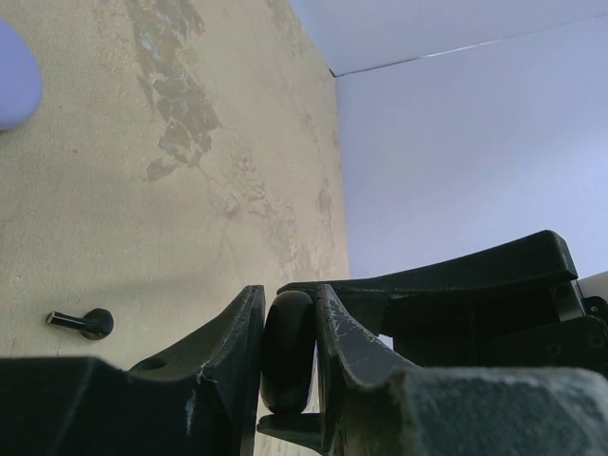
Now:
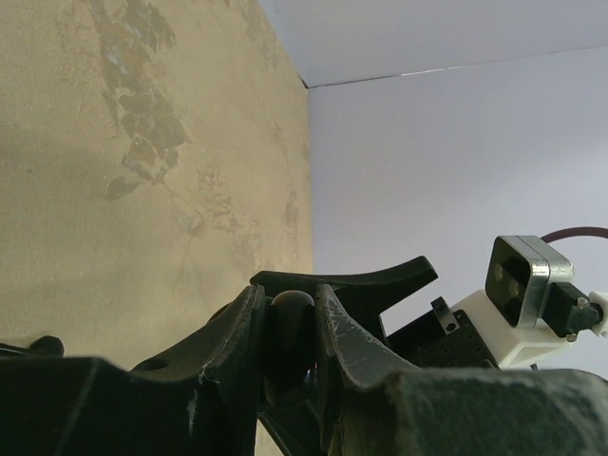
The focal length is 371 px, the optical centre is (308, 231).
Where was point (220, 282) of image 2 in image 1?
[258, 266]
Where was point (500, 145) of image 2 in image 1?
[540, 120]
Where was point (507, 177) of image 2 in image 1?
[550, 153]
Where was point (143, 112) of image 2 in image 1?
[177, 97]
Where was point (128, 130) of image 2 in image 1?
[163, 114]
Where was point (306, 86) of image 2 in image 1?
[333, 75]
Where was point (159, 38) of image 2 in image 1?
[188, 25]
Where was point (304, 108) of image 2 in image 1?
[332, 96]
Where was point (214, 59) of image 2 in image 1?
[242, 46]
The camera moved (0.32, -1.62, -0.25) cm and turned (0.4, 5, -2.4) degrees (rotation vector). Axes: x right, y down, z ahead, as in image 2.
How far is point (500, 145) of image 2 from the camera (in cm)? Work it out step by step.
In image 1: (540, 120)
Lens distortion: small
Without the rotation = (540, 120) rotated by (-0.4, -5, 2.4) degrees = (501, 137)
Shift in y = 137 - 145 = -8 px, too small to triangulate
Depth: about 76.0 cm
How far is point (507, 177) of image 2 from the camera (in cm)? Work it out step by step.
In image 1: (550, 153)
Lens distortion: small
Without the rotation = (550, 153) rotated by (-0.4, -5, 2.4) degrees = (509, 169)
Shift in y = 169 - 177 = -8 px, too small to triangulate
Depth: about 75.1 cm
